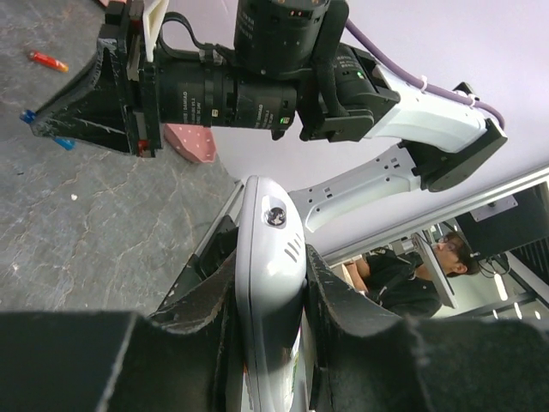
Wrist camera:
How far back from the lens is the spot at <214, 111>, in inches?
roughly 10.1 inches

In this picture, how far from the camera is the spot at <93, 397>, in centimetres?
roughly 3.2 centimetres

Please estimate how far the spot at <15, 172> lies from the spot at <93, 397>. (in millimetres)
roughly 334 millimetres

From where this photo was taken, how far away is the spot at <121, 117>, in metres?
roughly 0.258 metres

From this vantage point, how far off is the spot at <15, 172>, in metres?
roughly 0.287 metres

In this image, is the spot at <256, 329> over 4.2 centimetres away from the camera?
yes

